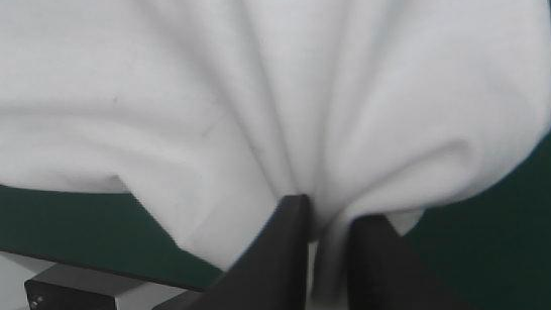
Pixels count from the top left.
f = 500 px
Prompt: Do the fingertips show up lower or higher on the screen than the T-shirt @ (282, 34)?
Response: Lower

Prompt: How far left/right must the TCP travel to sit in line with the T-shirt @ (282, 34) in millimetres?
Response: Left by 12 millimetres

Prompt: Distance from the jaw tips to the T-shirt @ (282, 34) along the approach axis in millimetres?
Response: About 27 millimetres

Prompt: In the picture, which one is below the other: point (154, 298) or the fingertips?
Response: Point (154, 298)

